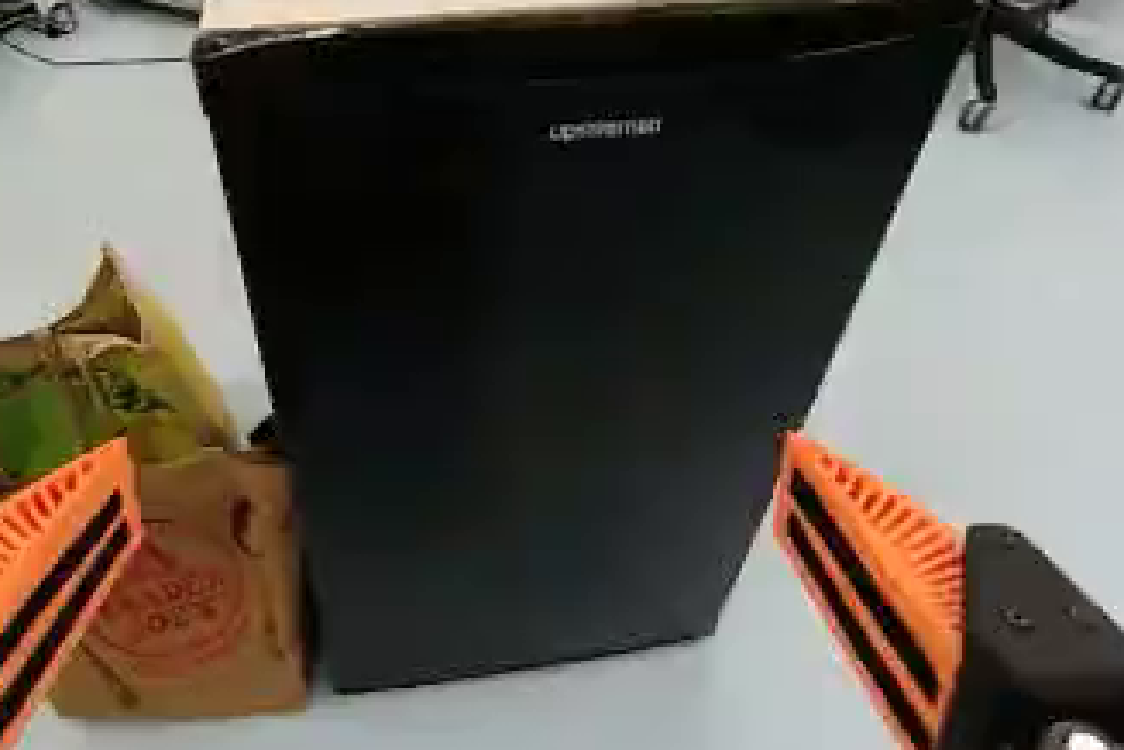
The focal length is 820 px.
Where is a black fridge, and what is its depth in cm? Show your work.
Pixel: (572, 287)
Endpoints: (243, 276), (881, 243)
Apparent size = sqrt((881 - 243)^2 + (276 - 243)^2) = 639 px
Physical size: about 44.6 cm
Distance = focal length * physical size / apparent size = 820 * 44.6 / 639 = 57.2 cm
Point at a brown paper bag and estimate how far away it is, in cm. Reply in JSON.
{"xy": [194, 603], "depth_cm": 86.2}
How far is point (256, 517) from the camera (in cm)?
83.5
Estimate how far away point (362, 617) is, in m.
0.826
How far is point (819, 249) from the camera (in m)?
0.584
